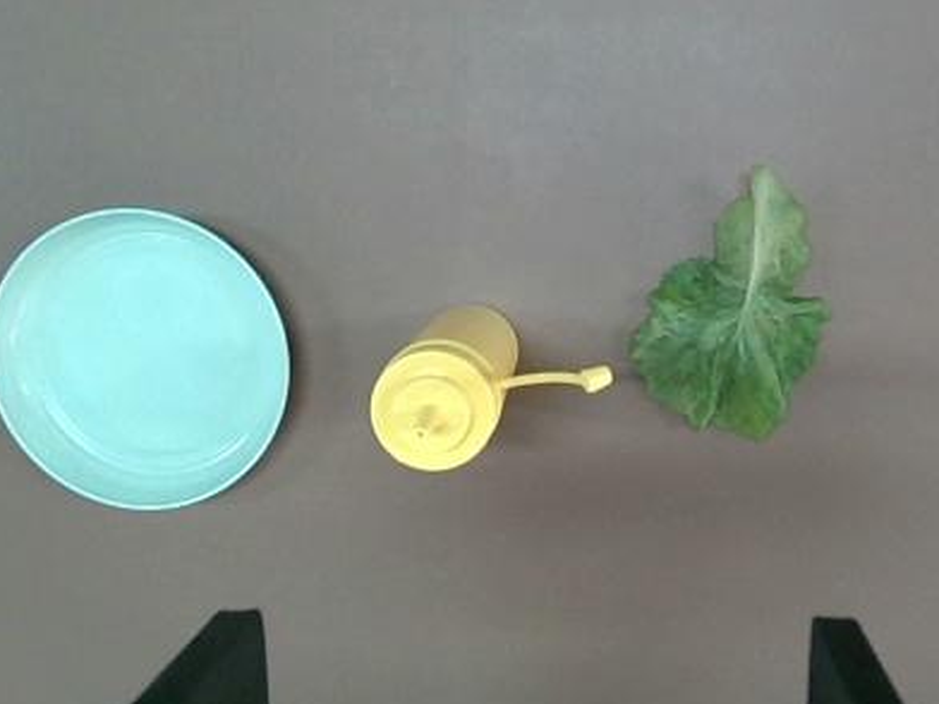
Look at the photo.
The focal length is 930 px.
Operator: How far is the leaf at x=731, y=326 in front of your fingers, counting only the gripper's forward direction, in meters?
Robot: 0.431 meters.
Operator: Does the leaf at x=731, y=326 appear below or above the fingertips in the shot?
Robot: Above.
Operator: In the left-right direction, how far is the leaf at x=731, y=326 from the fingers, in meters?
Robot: Right by 0.095 meters.
